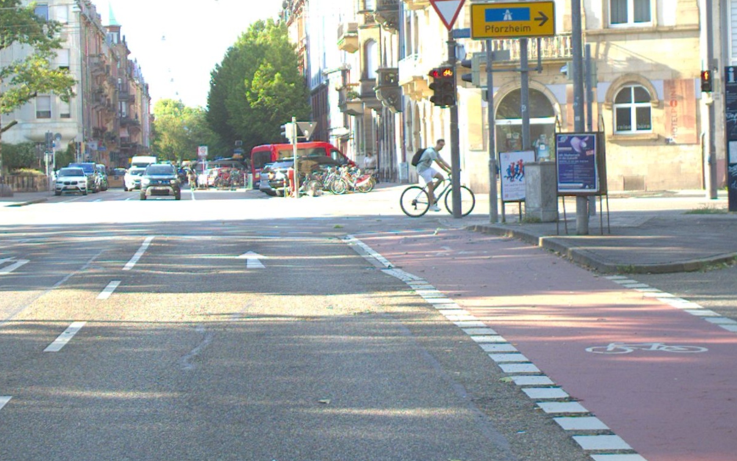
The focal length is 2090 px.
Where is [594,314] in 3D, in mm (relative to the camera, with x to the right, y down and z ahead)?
(1985, 728, 18436)

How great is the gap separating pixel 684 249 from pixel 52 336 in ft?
37.4

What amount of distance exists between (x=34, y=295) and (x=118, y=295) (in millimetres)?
885

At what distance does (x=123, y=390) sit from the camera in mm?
13194

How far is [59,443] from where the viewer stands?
10739mm

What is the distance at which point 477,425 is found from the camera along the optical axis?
1137 cm

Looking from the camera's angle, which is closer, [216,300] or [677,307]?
[677,307]

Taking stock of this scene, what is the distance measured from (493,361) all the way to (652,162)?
59.4 m

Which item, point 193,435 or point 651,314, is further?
point 651,314

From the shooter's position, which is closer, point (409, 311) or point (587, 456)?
point (587, 456)

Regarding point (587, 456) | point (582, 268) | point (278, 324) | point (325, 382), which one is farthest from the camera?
point (582, 268)

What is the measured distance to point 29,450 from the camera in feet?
34.9

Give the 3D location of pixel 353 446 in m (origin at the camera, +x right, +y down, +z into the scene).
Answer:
(-0.07, 1.09, 10.72)

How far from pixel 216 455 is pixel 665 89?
6942cm

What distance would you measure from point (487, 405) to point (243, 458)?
244 cm

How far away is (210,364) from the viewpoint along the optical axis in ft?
48.4

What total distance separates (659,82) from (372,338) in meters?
58.0

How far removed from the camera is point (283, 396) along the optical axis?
12726 mm

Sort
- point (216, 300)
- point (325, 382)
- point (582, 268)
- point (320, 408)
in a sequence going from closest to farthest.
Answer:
point (320, 408) < point (325, 382) < point (216, 300) < point (582, 268)

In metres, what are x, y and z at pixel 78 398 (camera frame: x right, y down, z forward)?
(-1.77, 1.02, 12.78)

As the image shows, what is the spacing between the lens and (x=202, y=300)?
20.9 metres

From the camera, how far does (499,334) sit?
54.6ft

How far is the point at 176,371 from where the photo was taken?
47.3 feet
